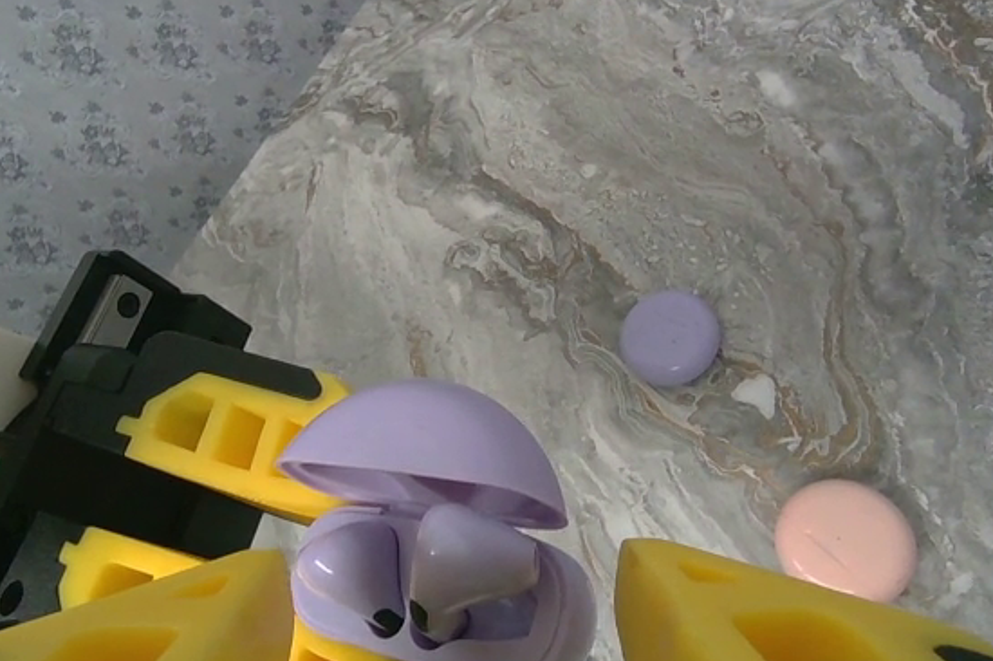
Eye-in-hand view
<question>Comparing closeness to the camera, which of these claims is a mistake: the lilac earbud @ column 472, row 560 is nearer or the pink disc @ column 845, row 539 is nearer?</question>
<answer>The pink disc is nearer</answer>
<question>To list the lilac earbud @ column 472, row 560 after the lilac disc @ column 668, row 344 when naming things across the image from one edge to the other, which edge, left or right, do you begin at?</question>
<answer>Right</answer>
<question>To grab the pink disc @ column 845, row 539 from the side while staying clear of the lilac earbud @ column 472, row 560, approach from its right or left side, camera's view?</question>
<answer>Right</answer>
<question>Were both items moved onto the same ray from the camera without changing their distances, which would be the occluded one, the lilac disc @ column 668, row 344 or the lilac earbud @ column 472, row 560?</question>
<answer>The lilac disc</answer>
